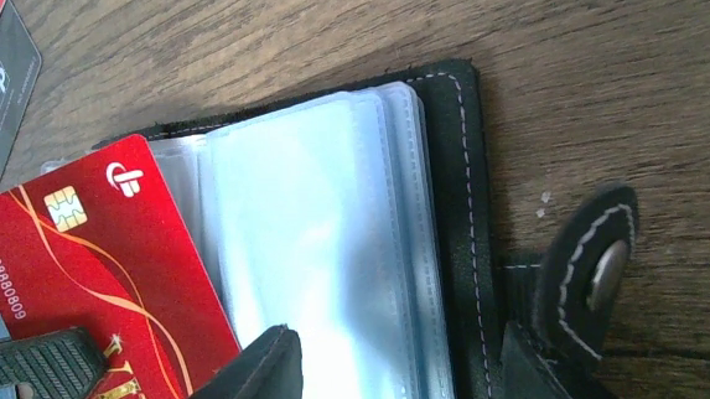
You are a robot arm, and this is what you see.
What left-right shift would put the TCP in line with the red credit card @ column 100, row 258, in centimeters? 7.9 cm left
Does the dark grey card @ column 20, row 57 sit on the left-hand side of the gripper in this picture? yes
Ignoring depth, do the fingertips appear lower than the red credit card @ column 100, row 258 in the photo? yes
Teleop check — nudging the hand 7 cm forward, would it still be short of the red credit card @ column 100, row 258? no
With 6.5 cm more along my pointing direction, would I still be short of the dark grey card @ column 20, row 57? yes
